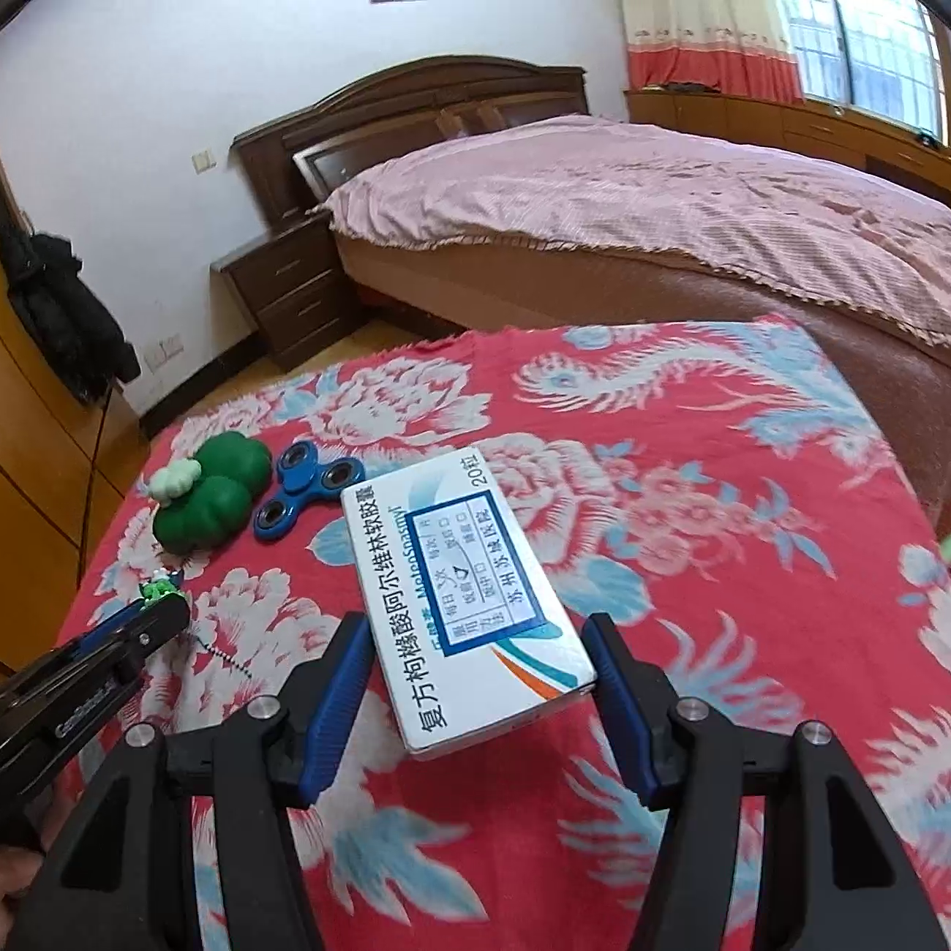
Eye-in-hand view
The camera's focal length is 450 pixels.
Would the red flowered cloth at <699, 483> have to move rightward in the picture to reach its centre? No
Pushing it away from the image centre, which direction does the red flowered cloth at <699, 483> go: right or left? Right
